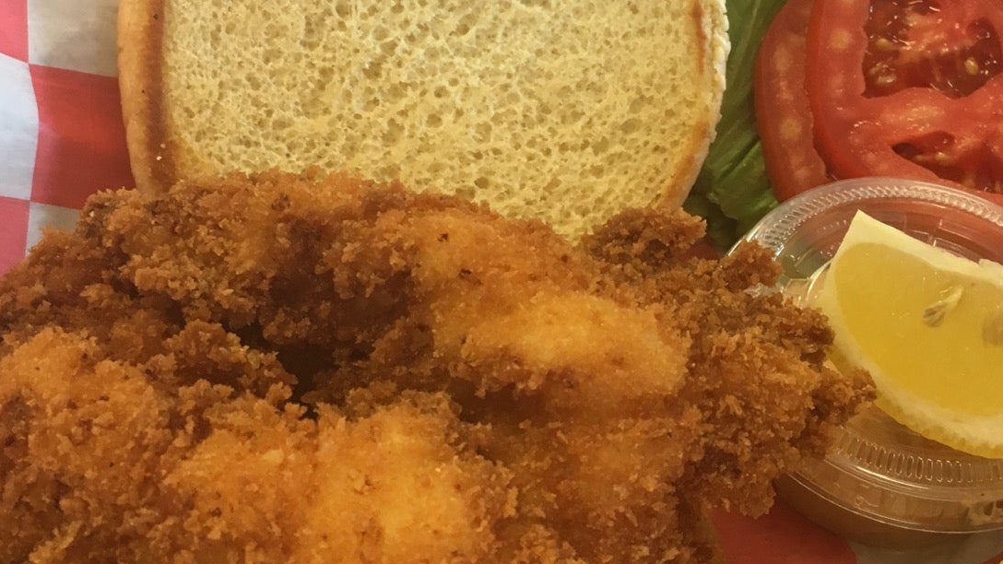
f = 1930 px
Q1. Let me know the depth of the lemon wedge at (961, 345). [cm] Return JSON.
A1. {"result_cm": 31.3}

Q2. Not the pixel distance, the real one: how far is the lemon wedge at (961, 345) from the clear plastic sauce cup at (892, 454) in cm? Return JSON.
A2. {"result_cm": 2.3}

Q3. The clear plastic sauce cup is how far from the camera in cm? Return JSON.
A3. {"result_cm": 32.4}

